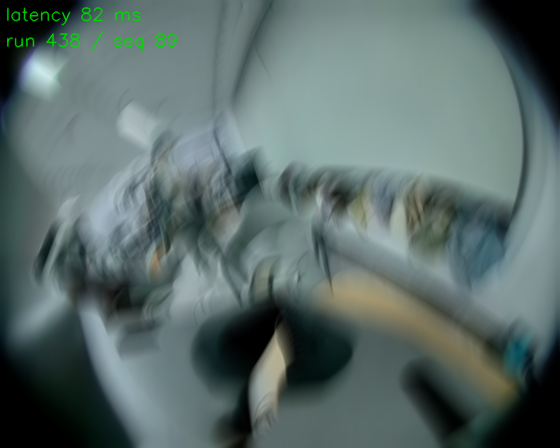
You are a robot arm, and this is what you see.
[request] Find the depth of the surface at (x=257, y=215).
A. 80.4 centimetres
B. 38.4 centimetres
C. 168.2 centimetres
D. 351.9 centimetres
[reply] A
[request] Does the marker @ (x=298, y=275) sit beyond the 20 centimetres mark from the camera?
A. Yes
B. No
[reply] A
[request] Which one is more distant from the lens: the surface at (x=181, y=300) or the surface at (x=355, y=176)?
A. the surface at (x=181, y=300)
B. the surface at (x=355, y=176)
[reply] A
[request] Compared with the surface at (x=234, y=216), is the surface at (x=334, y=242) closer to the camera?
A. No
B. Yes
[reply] B
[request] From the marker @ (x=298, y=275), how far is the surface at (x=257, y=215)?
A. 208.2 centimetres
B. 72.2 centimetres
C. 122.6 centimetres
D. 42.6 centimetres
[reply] D
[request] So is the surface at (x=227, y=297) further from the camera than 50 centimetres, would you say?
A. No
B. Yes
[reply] B
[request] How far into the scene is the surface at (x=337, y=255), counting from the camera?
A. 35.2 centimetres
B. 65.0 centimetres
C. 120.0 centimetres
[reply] C
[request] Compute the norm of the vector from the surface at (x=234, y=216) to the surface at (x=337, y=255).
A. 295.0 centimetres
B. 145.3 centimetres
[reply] A
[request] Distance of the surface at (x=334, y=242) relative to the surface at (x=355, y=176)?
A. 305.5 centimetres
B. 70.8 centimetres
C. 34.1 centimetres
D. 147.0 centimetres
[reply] B
